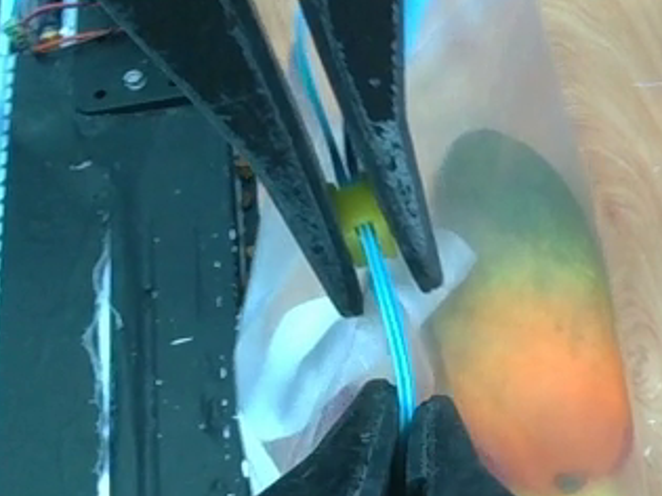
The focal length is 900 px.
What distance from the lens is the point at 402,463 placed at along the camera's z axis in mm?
115

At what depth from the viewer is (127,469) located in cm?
40.5

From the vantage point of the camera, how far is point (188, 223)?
0.464 meters

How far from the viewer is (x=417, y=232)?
0.493 ft

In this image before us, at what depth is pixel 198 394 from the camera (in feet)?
1.372

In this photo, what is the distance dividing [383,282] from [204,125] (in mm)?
354

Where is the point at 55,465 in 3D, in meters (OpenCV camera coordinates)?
(-0.120, 0.096, 0.410)

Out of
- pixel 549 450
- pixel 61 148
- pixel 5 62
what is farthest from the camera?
pixel 5 62

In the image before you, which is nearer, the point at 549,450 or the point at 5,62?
the point at 549,450

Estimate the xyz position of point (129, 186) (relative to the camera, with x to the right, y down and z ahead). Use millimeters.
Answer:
(-101, -31, 480)

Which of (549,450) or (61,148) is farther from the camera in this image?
(61,148)

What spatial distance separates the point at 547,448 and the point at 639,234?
0.785ft

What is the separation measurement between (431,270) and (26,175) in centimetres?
37.9

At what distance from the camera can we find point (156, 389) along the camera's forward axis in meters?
0.422

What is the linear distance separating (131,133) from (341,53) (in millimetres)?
383

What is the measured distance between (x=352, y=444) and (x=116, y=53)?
17.16 inches

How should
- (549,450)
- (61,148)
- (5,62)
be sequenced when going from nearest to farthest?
(549,450)
(61,148)
(5,62)

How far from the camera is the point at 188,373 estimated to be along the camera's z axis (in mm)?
424

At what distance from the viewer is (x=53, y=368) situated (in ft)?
1.423

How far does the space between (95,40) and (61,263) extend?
138 mm

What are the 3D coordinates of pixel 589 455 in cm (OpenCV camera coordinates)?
(6.4, 5.1, 21.5)

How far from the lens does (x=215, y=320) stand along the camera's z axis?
0.435 metres
